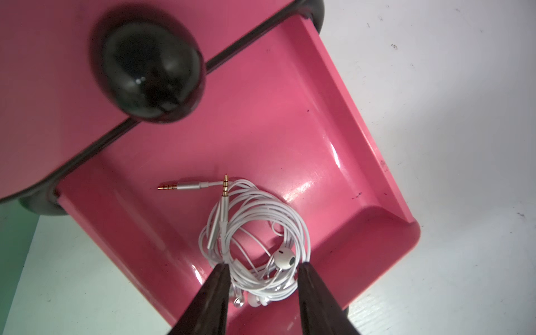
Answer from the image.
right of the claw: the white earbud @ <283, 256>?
Yes
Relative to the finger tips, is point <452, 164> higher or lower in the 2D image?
Higher
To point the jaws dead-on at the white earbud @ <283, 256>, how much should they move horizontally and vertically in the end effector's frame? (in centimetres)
right: 1.5 and down: 3.5
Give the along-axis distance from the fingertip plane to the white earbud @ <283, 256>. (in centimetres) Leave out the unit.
3.7
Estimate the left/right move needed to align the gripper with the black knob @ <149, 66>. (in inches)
left: 1.5
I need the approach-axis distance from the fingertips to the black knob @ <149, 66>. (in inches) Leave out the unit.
0.2
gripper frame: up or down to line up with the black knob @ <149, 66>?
up
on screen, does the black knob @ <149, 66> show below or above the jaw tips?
Above
